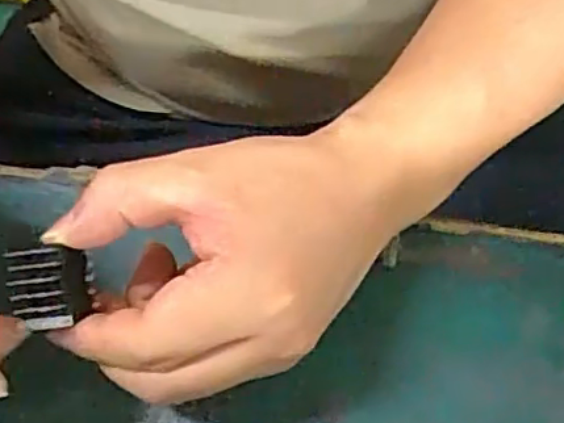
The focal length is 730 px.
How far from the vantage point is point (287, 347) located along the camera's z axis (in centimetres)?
24.3

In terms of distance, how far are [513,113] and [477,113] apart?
0.024 metres

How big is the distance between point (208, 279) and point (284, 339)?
3.3 centimetres

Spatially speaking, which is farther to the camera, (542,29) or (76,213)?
(542,29)

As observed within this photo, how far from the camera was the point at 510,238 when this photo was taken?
12.49 inches

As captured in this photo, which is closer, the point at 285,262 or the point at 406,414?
the point at 285,262

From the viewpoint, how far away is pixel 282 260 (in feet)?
0.770

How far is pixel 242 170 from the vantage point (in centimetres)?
26.2

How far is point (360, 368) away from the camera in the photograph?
0.978 feet

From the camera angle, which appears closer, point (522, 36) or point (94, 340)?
point (94, 340)

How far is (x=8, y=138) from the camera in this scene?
447 millimetres

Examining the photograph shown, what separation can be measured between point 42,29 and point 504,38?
0.339 metres

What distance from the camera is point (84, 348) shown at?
248 millimetres

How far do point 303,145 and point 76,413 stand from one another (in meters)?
0.140

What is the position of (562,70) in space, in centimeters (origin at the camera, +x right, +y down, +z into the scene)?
(11.8, -6.0, 30.2)

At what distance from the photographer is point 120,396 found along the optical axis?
0.298 metres

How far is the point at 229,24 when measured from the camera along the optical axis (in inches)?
14.72

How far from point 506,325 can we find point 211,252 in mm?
138

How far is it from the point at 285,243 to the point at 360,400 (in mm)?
91

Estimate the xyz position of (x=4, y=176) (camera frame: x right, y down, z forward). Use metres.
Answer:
(-0.124, -0.015, 0.341)

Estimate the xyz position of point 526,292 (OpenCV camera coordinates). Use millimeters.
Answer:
(106, 35, 307)
